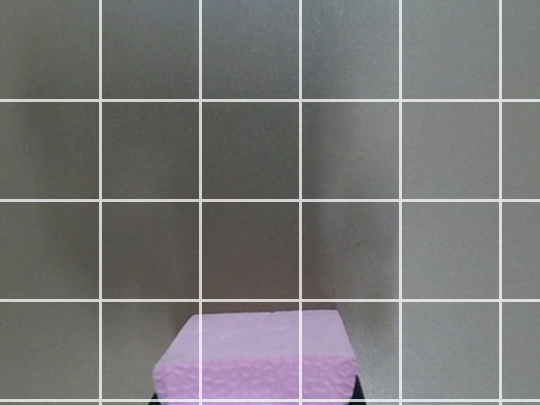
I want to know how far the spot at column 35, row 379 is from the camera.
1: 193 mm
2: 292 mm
1
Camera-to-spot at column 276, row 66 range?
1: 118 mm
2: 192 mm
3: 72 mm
2
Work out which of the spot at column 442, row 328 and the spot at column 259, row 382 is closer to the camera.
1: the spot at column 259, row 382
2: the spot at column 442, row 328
1
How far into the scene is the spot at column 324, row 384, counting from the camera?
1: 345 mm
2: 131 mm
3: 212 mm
2
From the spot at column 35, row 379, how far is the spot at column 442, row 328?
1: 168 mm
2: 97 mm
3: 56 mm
1
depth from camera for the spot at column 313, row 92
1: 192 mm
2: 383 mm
1
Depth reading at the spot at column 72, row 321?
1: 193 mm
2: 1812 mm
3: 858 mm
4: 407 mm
1
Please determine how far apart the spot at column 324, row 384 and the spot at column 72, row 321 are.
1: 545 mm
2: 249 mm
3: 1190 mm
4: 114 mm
4
